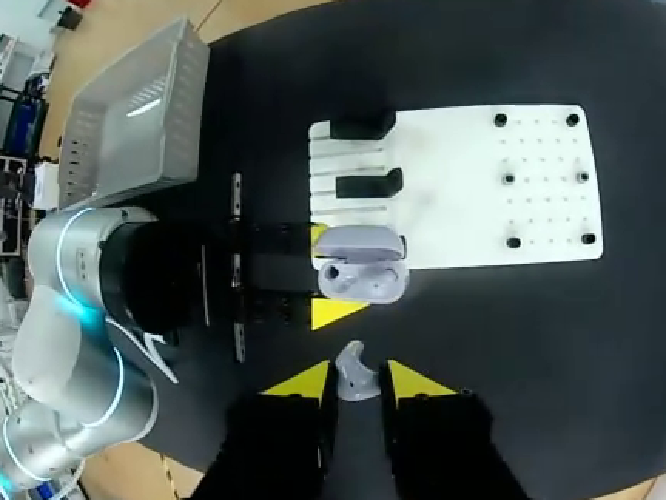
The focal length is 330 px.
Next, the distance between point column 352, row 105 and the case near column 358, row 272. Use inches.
8.8 inches
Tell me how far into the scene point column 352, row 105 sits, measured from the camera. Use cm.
Looks like 32.6 centimeters.
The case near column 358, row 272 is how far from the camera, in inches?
That's 7.0 inches.
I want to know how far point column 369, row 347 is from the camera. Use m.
I'd estimate 0.323 meters.
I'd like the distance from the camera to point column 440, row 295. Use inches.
About 11.7 inches.
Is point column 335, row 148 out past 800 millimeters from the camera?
No.
